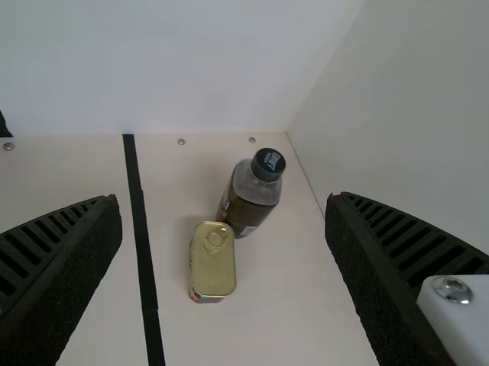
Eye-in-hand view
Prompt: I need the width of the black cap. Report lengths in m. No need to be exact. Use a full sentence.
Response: To grasp the black cap, the gripper must open about 0.04 m.

